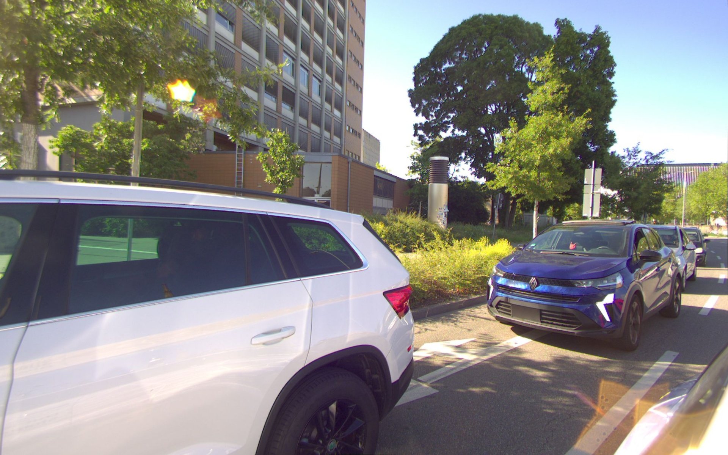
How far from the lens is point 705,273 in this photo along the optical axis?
40.9ft

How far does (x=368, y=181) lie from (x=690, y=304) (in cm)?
2158

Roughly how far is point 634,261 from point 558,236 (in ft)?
6.29

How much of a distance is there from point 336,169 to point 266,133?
18170 mm

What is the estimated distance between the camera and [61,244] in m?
1.32

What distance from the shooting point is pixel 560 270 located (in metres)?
4.64

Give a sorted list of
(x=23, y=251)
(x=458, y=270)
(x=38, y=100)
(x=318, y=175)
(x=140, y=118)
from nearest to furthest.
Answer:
(x=23, y=251) → (x=38, y=100) → (x=140, y=118) → (x=458, y=270) → (x=318, y=175)

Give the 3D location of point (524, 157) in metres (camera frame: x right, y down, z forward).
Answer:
(4.68, -1.78, 10.63)

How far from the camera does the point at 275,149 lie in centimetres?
1726

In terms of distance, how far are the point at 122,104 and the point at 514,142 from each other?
32.7ft

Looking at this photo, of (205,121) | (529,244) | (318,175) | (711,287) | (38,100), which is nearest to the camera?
(38,100)

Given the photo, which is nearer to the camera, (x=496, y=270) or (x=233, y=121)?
(x=233, y=121)

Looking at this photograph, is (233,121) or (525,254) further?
(525,254)

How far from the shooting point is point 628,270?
179 inches

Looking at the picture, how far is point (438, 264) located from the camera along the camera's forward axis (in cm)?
762

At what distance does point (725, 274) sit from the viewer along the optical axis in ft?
40.2

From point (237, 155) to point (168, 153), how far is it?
4734 mm

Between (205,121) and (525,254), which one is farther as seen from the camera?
(525,254)

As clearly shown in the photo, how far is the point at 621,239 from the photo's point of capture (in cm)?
590

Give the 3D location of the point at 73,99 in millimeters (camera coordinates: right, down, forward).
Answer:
(-3025, -1266, 3991)

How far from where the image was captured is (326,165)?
989 inches

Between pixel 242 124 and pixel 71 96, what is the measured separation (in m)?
1.77

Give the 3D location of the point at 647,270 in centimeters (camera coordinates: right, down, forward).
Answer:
(387, 61, 504)
